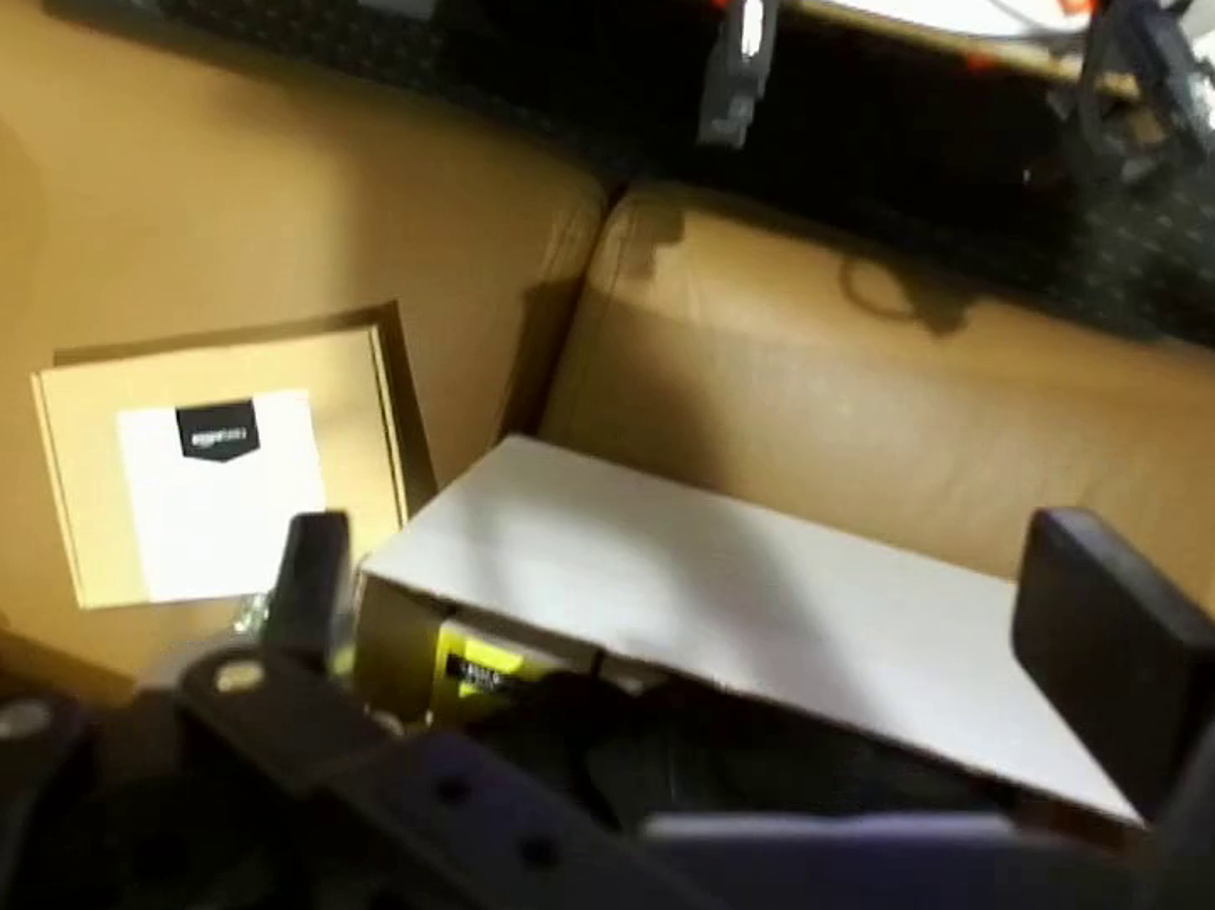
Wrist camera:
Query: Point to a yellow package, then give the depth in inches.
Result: (x=482, y=665), 30.1 in
